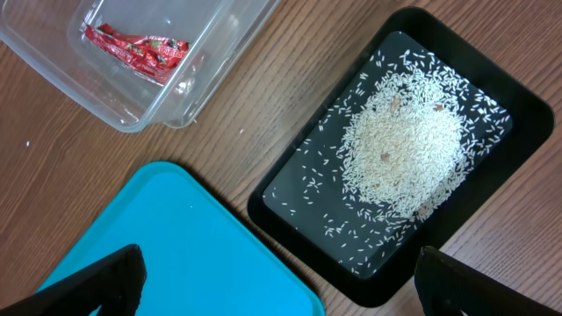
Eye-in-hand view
At what distance from the camera does point (393,57) appear?
A. 30.9 centimeters
B. 89.9 centimeters
C. 52.7 centimeters
A. 30.9 centimeters
How much more depth does point (308,125) have than point (70,290)?
A. 26.8 centimeters
B. 12.5 centimeters
A. 26.8 centimeters
Please report the distance between the lens and point (60,85).
A. 68.5 centimeters
B. 114.0 centimeters
C. 41.2 centimeters
D. 24.8 centimeters
D. 24.8 centimeters
What's the camera depth reading for point (280,286)?
A. 22.6 centimeters
B. 8.8 centimeters
C. 14.1 centimeters
D. 36.1 centimeters
D. 36.1 centimeters
What is the true 3D distance from point (270,231) to point (308,125)?
A. 13.4 centimeters
B. 37.1 centimeters
C. 22.3 centimeters
D. 8.1 centimeters
A. 13.4 centimeters
How far is point (149,301) from where the picture was taken?
A. 19.6 centimeters
B. 38.8 centimeters
B. 38.8 centimeters
